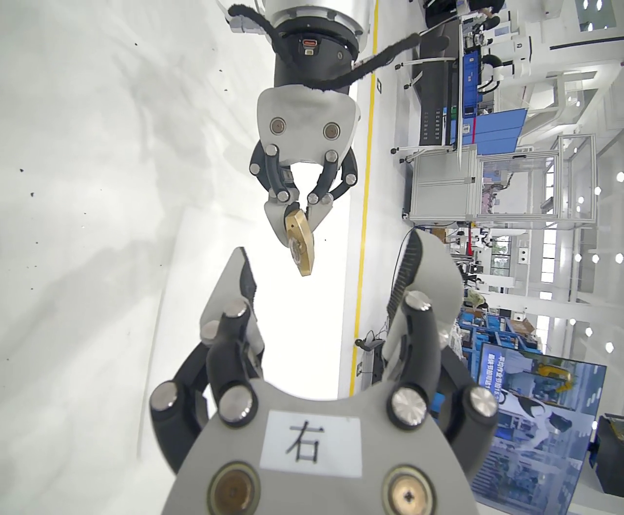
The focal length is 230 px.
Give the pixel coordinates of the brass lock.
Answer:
[300,246]

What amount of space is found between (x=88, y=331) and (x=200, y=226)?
6.25 inches

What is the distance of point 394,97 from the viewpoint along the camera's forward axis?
8.969ft

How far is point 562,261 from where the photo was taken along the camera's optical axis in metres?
4.904

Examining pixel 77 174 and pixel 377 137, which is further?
pixel 377 137

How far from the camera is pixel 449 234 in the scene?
158.77 inches

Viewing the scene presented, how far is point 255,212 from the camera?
1.157 ft

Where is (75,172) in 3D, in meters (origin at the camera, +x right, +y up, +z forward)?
(-0.223, 0.066, 0.192)

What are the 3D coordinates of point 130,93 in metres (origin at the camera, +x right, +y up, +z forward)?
(-0.193, 0.156, 0.218)

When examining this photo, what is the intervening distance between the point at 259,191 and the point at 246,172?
33mm

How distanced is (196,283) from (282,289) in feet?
0.504

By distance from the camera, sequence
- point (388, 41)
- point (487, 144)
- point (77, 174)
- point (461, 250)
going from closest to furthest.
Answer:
point (77, 174)
point (388, 41)
point (461, 250)
point (487, 144)

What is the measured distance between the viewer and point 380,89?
2.404 m

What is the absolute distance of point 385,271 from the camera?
9.357 ft

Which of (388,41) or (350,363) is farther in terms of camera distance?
(388,41)

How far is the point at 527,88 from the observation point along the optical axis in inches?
208.63

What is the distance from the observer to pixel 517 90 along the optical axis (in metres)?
5.370

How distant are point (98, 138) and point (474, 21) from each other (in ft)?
15.824
